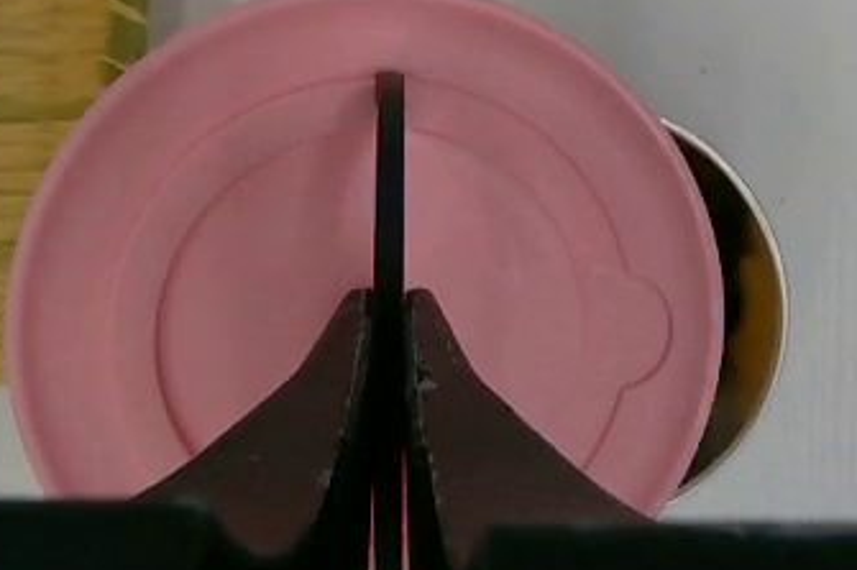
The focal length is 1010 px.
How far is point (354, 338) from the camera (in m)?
0.121
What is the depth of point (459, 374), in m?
0.108
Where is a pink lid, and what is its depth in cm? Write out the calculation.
Location: (198, 226)
Edge pixels: (24, 232), (715, 253)
Span in the image = √((715 − 24)² + (253 − 232)²) = 691 px
True span ≈ 11.7 cm
Depth = focal length × true span / span in the image = 1010 × 11.7 / 691 = 17.1 cm
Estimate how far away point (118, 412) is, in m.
0.178
